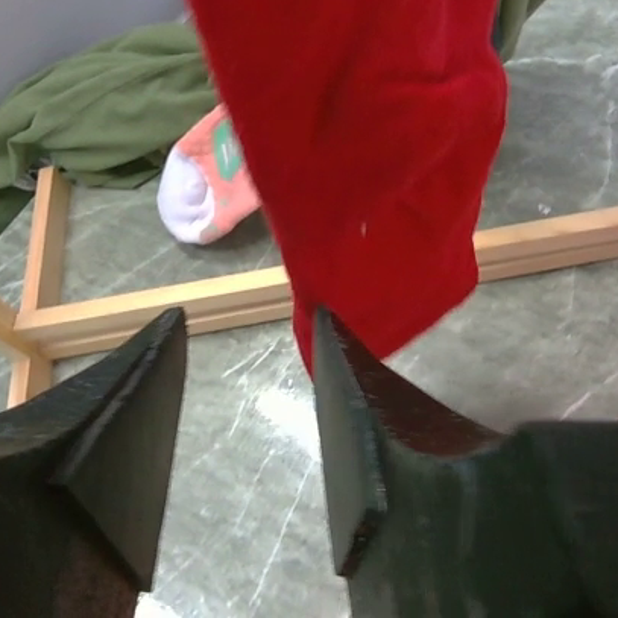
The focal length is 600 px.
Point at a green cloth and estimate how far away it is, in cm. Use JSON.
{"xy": [99, 116], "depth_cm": 40.3}
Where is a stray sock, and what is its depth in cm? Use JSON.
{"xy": [207, 193], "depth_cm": 37.6}
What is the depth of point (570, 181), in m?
0.354
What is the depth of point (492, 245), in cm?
30.6
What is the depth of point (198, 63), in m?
0.400
